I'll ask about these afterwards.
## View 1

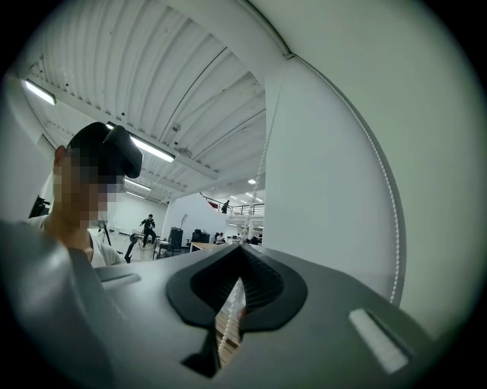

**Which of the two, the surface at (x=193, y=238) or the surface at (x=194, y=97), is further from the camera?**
The surface at (x=193, y=238)

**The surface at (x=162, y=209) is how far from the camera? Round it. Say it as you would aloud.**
Four hundred eighteen centimetres

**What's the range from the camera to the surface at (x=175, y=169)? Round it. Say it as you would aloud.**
Two hundred forty-six centimetres

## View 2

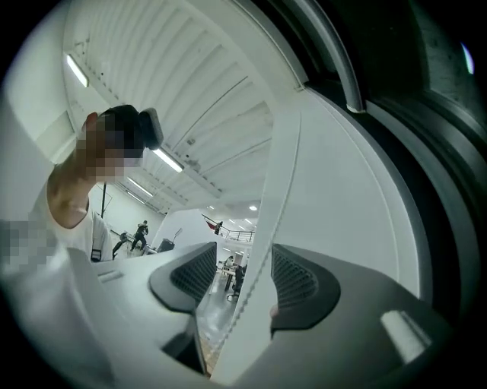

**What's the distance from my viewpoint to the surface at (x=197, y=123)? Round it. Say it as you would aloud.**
One hundred twenty-eight centimetres

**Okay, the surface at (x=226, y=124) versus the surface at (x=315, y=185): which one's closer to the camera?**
The surface at (x=315, y=185)

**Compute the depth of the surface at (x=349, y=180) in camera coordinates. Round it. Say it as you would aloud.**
Thirteen centimetres

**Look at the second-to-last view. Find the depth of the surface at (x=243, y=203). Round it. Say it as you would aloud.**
Four hundred ten centimetres

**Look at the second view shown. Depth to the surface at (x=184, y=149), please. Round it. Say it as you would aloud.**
One hundred seventy centimetres

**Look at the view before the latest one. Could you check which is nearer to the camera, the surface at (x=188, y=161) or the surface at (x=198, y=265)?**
The surface at (x=198, y=265)

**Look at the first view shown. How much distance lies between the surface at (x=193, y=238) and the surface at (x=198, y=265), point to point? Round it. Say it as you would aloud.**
Four hundred sixty-nine centimetres

